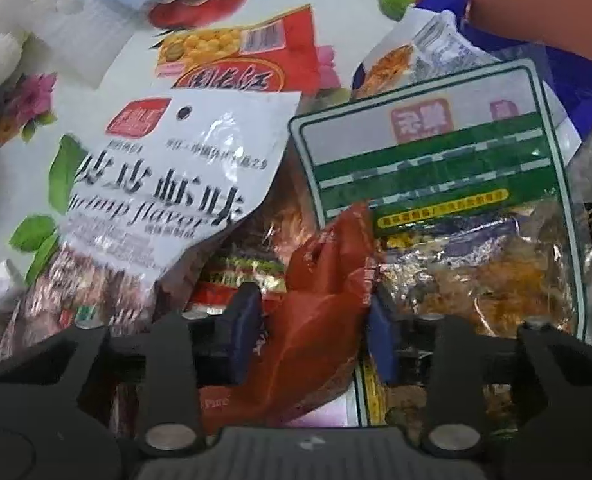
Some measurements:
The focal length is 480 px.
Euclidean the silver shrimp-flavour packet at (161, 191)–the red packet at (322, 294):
9.0 cm
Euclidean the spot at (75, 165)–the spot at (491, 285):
21.1 cm
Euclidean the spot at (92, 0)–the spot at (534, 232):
27.7 cm
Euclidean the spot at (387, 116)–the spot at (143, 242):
10.6 cm
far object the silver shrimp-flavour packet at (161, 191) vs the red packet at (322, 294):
the silver shrimp-flavour packet
